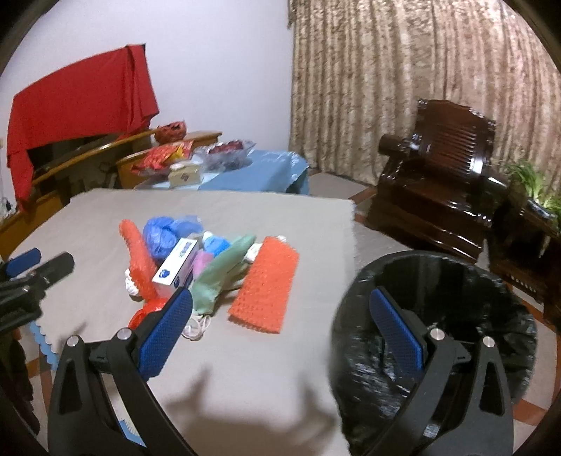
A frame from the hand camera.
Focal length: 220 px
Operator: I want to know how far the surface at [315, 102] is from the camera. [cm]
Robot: approximately 211.4 cm
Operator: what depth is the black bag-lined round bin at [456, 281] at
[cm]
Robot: approximately 29.3 cm
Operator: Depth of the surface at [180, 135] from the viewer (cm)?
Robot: approximately 132.6 cm
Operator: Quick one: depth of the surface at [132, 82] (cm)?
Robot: approximately 89.2 cm
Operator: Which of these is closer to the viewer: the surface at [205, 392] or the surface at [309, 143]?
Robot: the surface at [205, 392]
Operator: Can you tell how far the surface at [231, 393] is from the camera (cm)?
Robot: approximately 17.9 cm
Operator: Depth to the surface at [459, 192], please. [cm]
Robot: approximately 111.9 cm
